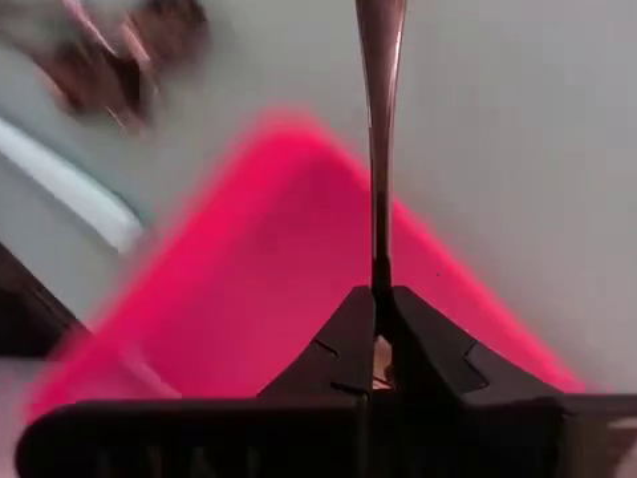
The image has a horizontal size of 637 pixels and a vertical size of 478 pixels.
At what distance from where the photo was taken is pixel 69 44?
0.727 feet

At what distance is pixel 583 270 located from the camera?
19.0 centimetres

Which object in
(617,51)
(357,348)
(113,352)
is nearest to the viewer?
(357,348)

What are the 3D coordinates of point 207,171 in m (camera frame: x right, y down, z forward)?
(-0.055, -0.034, 0.223)

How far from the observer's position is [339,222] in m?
0.209

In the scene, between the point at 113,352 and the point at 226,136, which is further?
the point at 113,352

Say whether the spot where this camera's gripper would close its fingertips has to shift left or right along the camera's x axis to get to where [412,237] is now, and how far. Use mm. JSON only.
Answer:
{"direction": "right", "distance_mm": 26}

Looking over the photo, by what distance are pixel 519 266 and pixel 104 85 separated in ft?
0.707

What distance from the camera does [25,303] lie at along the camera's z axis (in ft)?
0.867

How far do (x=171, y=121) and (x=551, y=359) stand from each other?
0.221 m

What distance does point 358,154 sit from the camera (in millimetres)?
203

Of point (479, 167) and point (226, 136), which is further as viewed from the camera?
point (226, 136)

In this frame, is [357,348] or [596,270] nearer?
[357,348]

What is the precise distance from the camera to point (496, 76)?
7.11 inches

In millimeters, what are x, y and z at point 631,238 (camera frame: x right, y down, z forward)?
(139, 0, 182)

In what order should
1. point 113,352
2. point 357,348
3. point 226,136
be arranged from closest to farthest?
point 357,348
point 226,136
point 113,352

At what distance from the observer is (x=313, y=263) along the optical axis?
0.711 feet

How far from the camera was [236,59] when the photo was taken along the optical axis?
206 mm

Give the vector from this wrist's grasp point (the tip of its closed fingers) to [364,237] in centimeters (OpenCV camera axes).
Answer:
(0.4, -2.0, 10.0)

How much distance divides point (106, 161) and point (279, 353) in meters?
0.136

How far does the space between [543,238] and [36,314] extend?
11.13 inches

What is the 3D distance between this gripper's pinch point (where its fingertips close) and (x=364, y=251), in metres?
0.102

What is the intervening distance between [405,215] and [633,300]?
0.112 meters

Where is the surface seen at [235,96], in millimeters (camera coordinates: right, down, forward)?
(-39, -68, 210)

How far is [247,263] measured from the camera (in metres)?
0.225

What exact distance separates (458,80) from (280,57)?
0.081 m

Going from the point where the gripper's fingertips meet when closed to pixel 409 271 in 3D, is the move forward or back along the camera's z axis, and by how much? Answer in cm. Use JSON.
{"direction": "forward", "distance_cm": 9.9}
